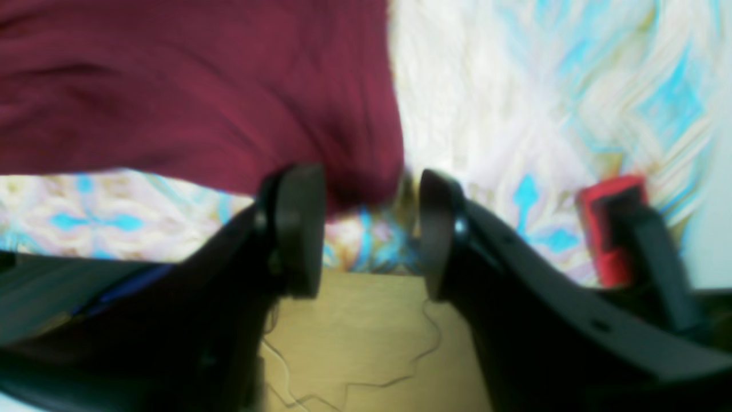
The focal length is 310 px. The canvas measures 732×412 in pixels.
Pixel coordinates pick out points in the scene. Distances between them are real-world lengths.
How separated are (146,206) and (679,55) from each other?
28.3 centimetres

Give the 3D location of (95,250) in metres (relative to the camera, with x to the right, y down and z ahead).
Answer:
(-0.171, 0.028, 0.197)

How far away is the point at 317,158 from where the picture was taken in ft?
0.549

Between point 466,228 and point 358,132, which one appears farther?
point 358,132

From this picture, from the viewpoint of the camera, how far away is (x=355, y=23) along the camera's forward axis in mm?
147

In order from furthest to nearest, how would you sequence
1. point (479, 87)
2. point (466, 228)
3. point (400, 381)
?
point (400, 381), point (479, 87), point (466, 228)

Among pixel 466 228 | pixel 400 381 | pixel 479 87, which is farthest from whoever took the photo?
pixel 400 381

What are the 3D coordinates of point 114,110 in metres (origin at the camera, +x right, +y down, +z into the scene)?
(-0.136, -0.052, 0.168)

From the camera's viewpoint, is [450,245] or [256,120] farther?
[256,120]

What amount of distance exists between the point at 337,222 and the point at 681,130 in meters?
0.175

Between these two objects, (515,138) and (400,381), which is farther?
(400,381)

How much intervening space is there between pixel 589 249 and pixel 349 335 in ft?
3.226

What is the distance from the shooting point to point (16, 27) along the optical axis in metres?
0.161

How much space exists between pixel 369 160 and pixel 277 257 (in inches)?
3.68

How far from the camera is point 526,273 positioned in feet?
0.212

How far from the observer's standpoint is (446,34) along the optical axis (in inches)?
5.73

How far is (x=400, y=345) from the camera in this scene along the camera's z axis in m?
1.037

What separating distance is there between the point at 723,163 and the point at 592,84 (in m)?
0.078

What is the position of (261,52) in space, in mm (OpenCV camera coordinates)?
(-52, -76, 155)

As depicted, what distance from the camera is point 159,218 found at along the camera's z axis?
187mm

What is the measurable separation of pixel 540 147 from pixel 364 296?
2.998ft

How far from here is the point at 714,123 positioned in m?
0.145

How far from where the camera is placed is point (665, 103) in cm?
14.4
